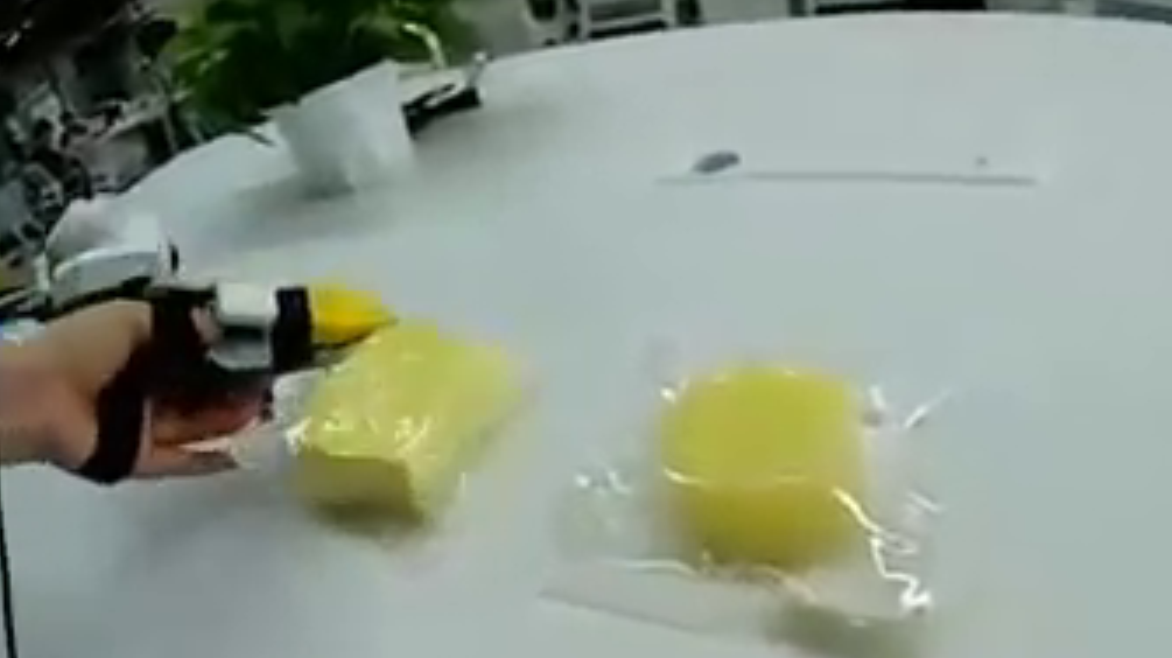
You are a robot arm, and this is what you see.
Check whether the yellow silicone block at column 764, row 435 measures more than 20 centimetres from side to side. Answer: no
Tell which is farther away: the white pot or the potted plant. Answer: The white pot, I'd say.
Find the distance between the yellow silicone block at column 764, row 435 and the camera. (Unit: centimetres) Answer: 26.5 centimetres from the camera.
